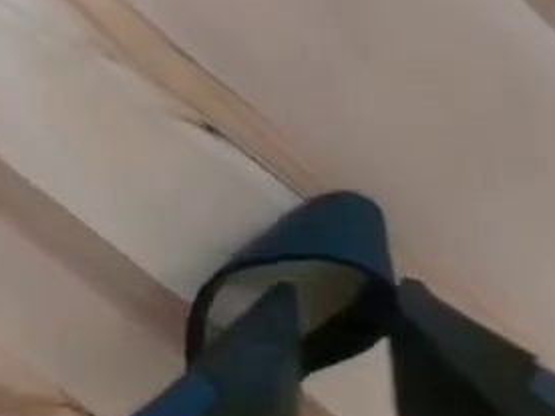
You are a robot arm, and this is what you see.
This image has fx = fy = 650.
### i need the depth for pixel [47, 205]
It's 13.4 centimetres away.

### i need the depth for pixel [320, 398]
It's 14.6 centimetres away.

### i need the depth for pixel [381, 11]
It's 10.5 centimetres away.

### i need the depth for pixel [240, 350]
It's 7.7 centimetres away.

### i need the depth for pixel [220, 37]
It's 11.1 centimetres away.

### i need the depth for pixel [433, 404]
It's 8.1 centimetres away.

